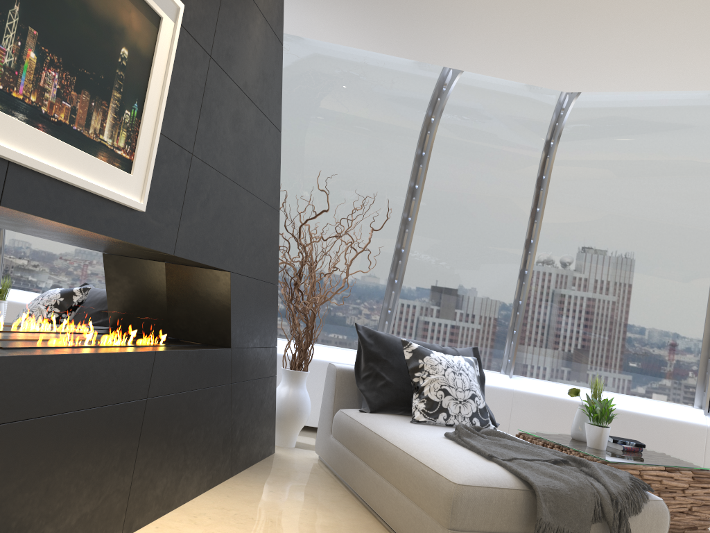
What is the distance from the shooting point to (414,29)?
3929 millimetres

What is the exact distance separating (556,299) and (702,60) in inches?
103

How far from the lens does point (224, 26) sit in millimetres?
2729

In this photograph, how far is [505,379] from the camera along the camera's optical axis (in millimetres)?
5767

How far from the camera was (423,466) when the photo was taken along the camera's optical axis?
112 inches

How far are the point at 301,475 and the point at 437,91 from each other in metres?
3.32

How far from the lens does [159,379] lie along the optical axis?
2.59 meters

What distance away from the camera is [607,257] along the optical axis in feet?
18.3

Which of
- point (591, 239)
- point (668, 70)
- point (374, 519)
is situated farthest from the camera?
point (591, 239)

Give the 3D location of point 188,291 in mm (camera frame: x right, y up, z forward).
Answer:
(-882, -131, 3265)

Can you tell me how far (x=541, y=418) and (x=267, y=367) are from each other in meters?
2.77

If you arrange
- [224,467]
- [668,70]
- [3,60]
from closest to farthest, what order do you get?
1. [3,60]
2. [224,467]
3. [668,70]

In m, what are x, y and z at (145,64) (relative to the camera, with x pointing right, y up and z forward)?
(-0.74, 0.71, 2.17)

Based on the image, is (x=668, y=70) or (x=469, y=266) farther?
(x=469, y=266)

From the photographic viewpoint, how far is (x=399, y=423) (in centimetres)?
365

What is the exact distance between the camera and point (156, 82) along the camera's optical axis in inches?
88.1

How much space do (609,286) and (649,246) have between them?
1.59 ft

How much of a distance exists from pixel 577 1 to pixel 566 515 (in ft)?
8.56

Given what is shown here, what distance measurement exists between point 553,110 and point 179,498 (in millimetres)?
4335

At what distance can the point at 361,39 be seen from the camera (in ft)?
13.7

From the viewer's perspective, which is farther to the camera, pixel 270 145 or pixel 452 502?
pixel 270 145

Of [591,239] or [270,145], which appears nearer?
[270,145]

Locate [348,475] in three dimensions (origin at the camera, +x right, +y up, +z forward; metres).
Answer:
(-0.04, -1.25, 3.68)
